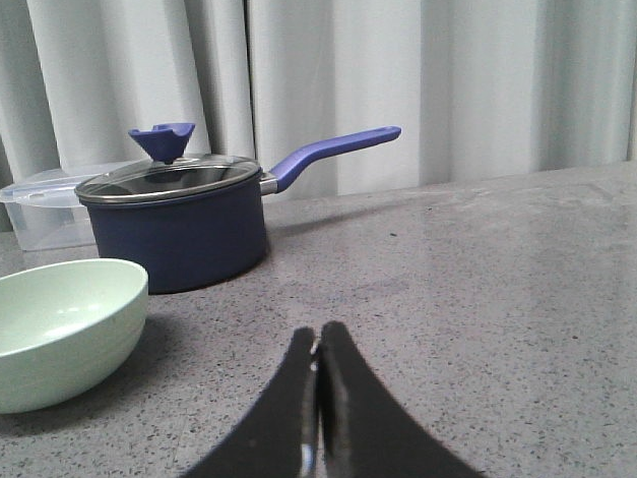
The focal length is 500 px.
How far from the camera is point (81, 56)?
65.0 centimetres

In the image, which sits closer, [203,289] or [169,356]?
[169,356]

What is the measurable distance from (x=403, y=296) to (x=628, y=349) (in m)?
0.149

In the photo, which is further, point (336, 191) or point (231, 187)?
point (336, 191)

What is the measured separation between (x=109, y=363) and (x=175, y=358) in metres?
0.051

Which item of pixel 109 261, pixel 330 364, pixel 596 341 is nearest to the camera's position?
pixel 330 364

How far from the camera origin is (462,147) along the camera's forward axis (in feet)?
2.373

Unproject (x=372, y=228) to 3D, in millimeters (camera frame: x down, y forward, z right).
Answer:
(-12, 558, 60)

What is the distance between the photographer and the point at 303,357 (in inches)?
3.79

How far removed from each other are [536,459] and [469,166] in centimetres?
55.7

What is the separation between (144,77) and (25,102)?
173 millimetres

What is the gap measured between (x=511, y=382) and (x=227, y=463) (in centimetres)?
25.1

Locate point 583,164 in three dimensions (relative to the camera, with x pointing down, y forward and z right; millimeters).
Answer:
(-111, 749, 394)

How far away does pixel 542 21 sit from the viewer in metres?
0.660

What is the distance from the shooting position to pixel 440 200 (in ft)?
2.074

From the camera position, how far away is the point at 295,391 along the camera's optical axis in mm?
84

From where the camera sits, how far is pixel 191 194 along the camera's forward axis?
1.362 ft

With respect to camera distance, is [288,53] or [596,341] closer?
[596,341]

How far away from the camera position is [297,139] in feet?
2.244

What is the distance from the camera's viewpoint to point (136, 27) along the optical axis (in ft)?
2.050

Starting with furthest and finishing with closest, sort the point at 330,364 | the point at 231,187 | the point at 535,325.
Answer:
the point at 231,187 > the point at 535,325 > the point at 330,364

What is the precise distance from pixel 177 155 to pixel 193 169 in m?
0.020

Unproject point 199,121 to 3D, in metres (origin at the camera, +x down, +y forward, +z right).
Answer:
(-0.158, 0.671, -0.160)
